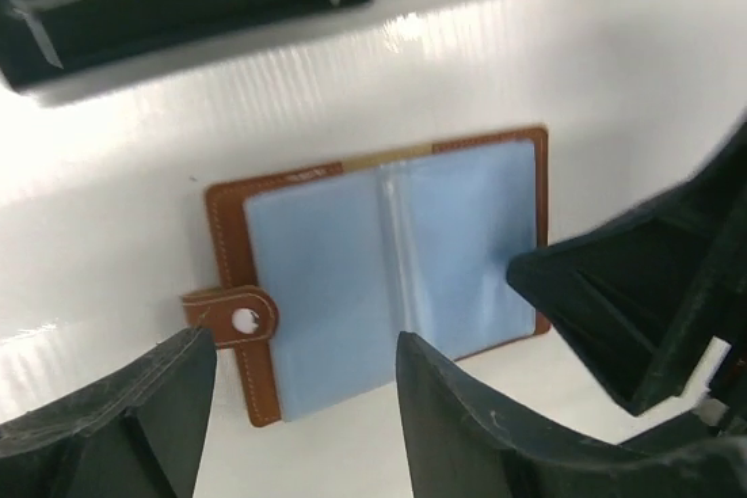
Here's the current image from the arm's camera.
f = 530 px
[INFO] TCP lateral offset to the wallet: right 1.4 centimeters
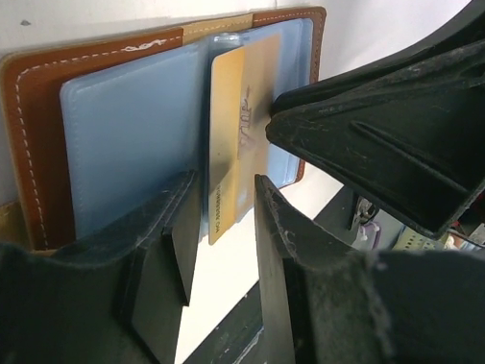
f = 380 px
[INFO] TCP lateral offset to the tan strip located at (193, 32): left 1.1 centimeters
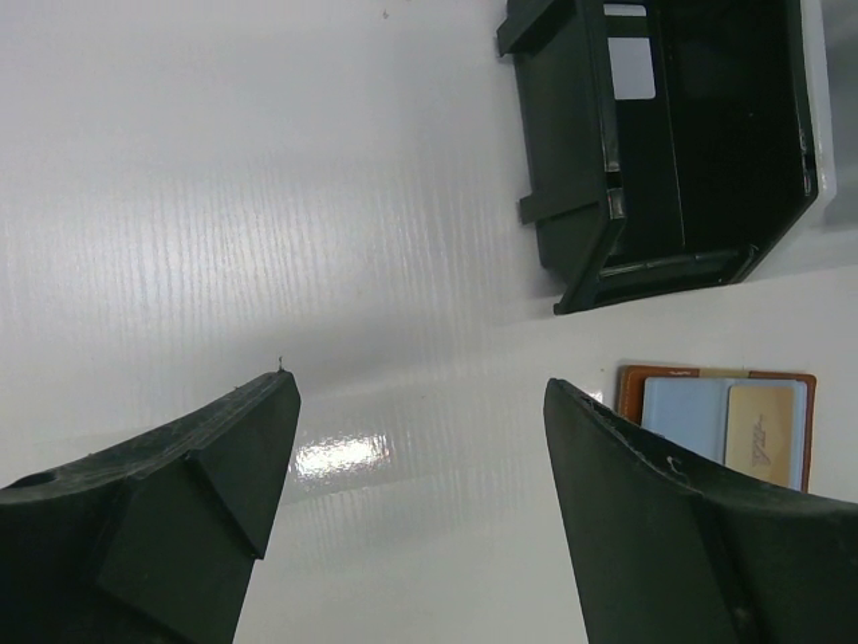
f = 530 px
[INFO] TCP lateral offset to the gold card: right 21.3 centimeters
